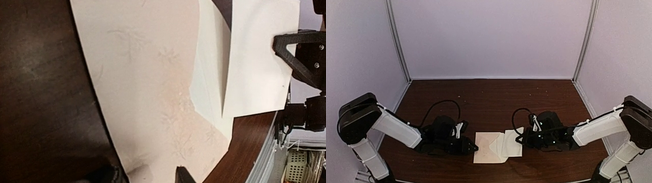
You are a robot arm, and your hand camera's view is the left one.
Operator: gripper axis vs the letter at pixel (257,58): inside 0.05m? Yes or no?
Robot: no
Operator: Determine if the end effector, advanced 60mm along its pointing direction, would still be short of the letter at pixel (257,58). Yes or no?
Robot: yes
